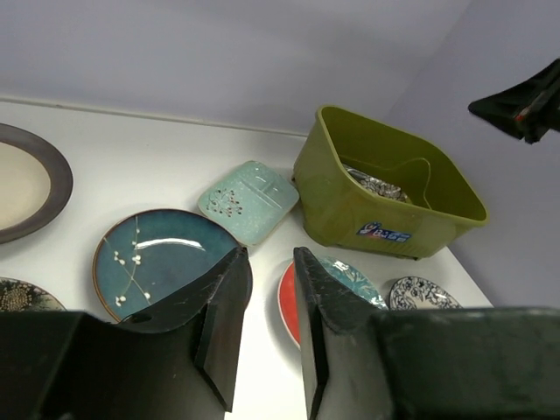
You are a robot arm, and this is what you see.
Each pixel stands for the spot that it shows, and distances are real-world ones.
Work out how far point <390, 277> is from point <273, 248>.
about 25.8 centimetres
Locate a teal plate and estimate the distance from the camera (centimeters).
<162, 258>, 49.0 centimetres
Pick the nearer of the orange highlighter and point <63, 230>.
no orange highlighter in view
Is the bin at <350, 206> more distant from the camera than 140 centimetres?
nope
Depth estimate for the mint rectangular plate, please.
about 64.4 centimetres
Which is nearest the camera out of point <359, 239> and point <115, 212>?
point <115, 212>
